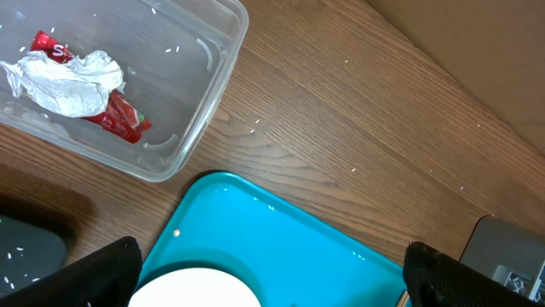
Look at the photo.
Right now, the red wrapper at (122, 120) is 26.9 centimetres from the gripper tips.
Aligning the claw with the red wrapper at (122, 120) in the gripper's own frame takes 16.4 centimetres left and 2.6 centimetres down.
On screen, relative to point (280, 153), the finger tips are lower.
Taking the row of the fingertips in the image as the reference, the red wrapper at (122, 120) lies above it.
